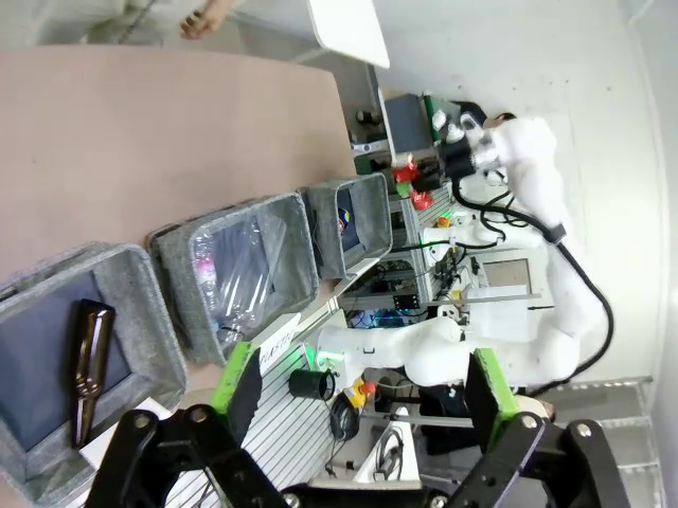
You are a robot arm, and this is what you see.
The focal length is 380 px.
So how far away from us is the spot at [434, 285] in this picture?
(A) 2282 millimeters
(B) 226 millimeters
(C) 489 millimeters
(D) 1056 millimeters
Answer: (A)
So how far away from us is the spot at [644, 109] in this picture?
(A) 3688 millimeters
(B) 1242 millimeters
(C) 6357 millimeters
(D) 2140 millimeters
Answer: (D)
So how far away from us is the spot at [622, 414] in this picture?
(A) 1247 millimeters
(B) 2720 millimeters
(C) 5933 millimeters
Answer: (B)
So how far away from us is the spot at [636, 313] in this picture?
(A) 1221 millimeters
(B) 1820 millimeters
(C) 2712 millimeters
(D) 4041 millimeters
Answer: (C)
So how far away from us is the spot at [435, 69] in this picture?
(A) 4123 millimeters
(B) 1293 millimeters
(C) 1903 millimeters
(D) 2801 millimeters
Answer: (D)
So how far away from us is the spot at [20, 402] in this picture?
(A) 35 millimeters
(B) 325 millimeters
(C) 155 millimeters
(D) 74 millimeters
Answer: (B)
